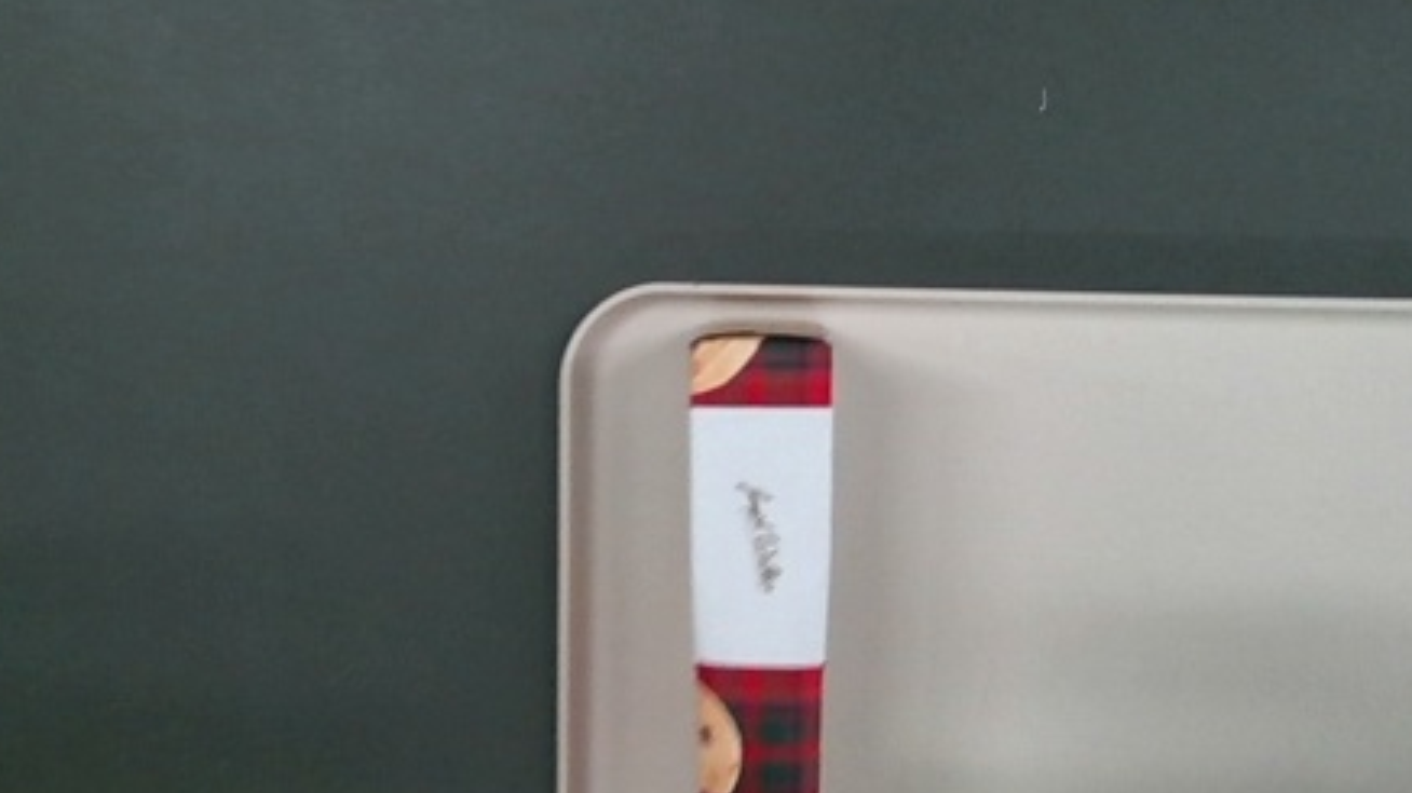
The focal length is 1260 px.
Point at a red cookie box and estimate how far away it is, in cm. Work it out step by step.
Pixel: (756, 710)
Endpoints: (696, 726), (819, 726)
Apparent span = 819 - 696 = 123 px
Real span ~ 3.4 cm
Depth = focal length * real span / apparent span = 1260 * 3.4 / 123 = 34.8 cm
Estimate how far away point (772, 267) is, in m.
0.41
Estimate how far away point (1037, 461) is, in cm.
40.2
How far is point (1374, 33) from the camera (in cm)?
37.0
